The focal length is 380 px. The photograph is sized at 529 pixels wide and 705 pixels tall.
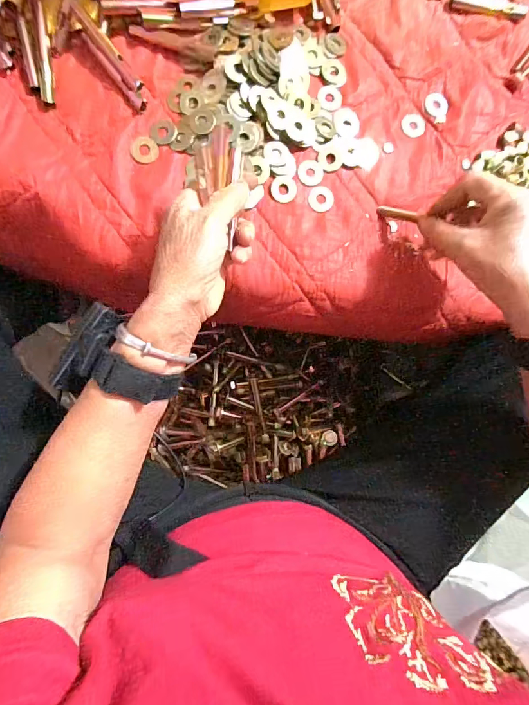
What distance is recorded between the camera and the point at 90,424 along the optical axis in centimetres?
26.3

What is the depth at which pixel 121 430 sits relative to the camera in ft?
0.879

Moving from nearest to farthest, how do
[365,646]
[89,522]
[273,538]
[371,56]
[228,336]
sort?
[365,646]
[89,522]
[273,538]
[371,56]
[228,336]

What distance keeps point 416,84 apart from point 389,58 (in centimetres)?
3.9

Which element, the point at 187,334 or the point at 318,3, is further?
the point at 318,3

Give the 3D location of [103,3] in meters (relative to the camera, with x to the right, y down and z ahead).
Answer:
(-0.141, -0.307, 0.337)

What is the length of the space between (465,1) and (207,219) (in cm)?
40.8

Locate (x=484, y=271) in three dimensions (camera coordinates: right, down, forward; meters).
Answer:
(0.168, -0.062, 0.294)

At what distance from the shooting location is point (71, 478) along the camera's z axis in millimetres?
258

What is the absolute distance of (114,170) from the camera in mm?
348

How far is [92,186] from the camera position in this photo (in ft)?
1.126

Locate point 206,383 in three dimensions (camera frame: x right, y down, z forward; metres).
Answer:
(-0.091, 0.049, 0.605)

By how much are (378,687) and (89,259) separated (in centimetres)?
36.8

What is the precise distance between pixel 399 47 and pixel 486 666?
53.1 centimetres

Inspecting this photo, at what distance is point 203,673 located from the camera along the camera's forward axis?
0.196 metres

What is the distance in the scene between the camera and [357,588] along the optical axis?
10.23 inches

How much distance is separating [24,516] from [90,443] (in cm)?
6.1

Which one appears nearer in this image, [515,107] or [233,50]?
[233,50]

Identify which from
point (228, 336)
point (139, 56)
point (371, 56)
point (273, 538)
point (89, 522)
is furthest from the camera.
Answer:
point (228, 336)

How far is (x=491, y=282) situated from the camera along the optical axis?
0.969 feet

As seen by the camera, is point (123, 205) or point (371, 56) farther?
point (371, 56)

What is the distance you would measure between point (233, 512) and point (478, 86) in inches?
19.58

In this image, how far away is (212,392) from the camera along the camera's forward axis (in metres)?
0.589
